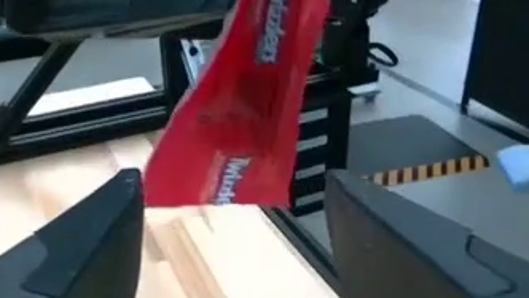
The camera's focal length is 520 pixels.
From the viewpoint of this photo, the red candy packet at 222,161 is 17 centimetres away.
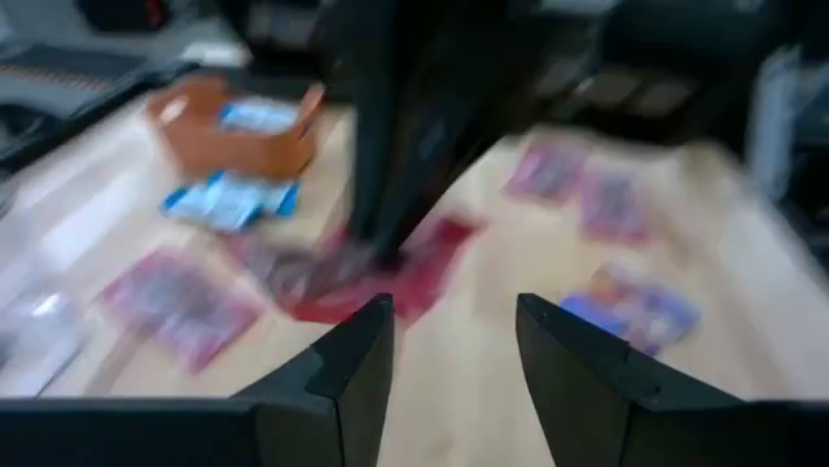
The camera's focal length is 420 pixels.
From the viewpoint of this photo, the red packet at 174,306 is 29 centimetres away.
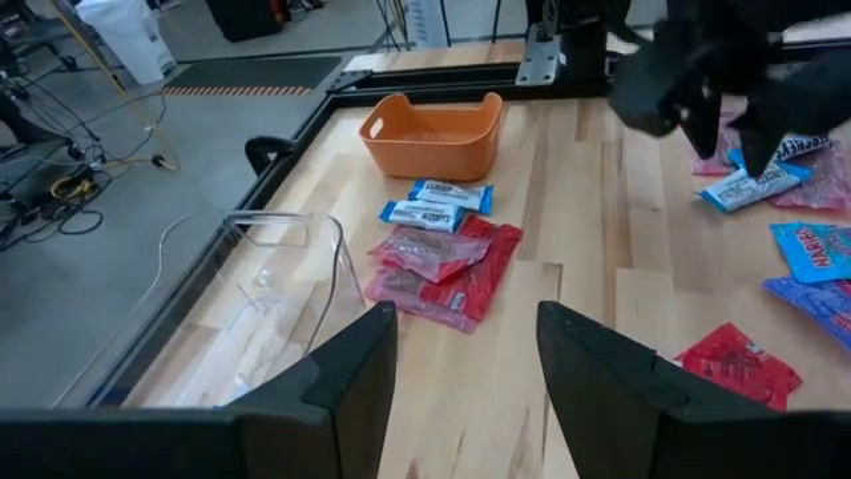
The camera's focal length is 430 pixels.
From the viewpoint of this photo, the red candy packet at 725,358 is 29 centimetres away.
